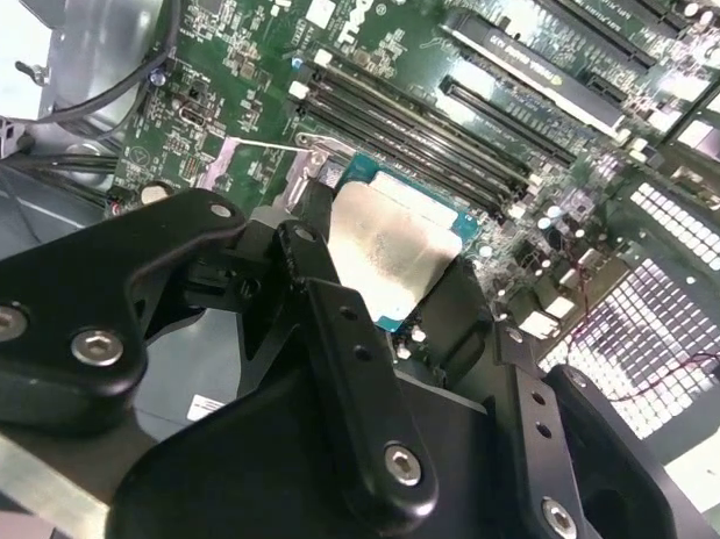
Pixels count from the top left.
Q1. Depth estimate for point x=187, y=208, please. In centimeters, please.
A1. 9.8 centimeters.

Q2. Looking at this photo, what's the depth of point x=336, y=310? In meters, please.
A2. 0.085 meters.

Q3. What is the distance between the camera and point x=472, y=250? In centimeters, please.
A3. 31.8 centimeters.

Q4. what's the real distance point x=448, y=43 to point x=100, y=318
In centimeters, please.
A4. 24.0 centimeters.

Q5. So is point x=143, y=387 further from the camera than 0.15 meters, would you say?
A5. Yes.

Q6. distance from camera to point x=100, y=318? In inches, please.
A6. 2.5 inches.

